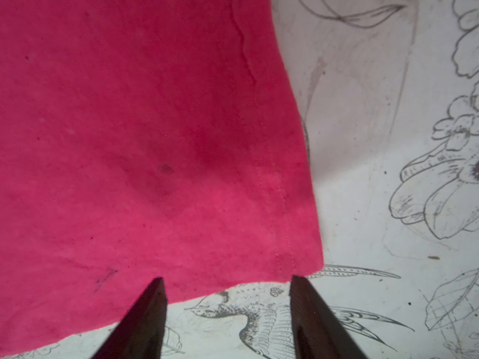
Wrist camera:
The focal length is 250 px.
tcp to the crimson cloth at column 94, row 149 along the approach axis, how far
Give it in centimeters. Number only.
2.8
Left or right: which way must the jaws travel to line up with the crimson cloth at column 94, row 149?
left
